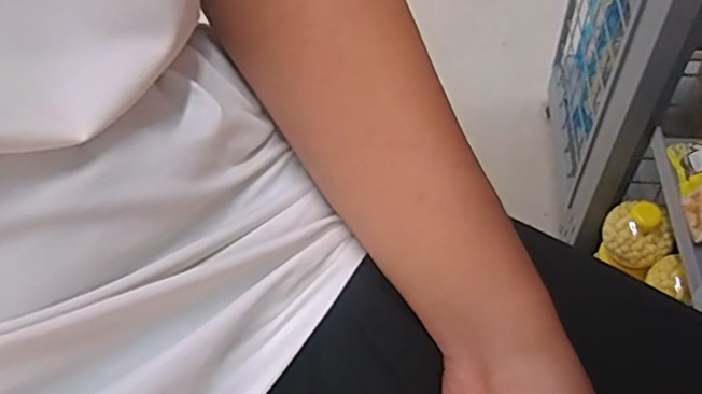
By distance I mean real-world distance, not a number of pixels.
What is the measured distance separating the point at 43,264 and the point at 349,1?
0.559 ft

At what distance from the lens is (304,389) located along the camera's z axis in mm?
300

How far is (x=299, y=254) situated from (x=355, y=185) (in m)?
0.041

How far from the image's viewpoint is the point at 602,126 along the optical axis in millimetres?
765

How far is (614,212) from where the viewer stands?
0.776 m

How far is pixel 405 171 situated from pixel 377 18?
0.252 ft

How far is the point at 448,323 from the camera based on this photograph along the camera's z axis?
28.5 cm

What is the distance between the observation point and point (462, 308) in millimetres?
276

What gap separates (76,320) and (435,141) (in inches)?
6.37

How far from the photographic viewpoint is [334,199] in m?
0.322

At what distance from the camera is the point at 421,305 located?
0.298 metres

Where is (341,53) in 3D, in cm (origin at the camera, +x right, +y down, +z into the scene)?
(-0.2, -6.6, 29.7)

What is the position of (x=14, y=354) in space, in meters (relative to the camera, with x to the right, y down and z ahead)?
(-0.103, 0.050, 0.214)

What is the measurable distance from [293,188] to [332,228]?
0.098 feet

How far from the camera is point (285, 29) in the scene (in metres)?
0.299

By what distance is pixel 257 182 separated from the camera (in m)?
0.320

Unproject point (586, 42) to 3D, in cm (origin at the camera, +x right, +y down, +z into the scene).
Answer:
(34.9, -22.7, 89.9)

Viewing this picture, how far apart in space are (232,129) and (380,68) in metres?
0.073
